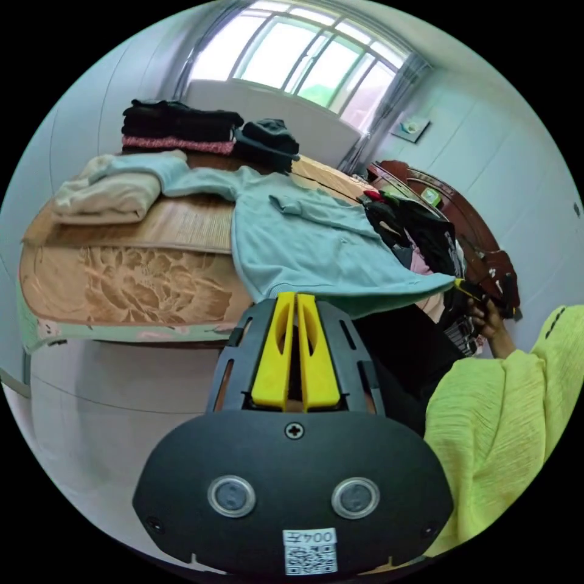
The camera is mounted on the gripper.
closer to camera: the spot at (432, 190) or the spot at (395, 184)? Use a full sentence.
Of the spot at (432, 190) and the spot at (395, 184), the shallower in depth is the spot at (432, 190).
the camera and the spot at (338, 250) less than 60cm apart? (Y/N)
Y
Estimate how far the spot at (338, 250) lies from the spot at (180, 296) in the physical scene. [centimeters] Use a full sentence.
From the spot at (180, 296) to the spot at (338, 250) it is 42.1cm.
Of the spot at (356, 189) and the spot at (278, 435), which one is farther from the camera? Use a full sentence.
Checking the spot at (278, 435) against the spot at (356, 189), the farther from the camera turns out to be the spot at (356, 189).
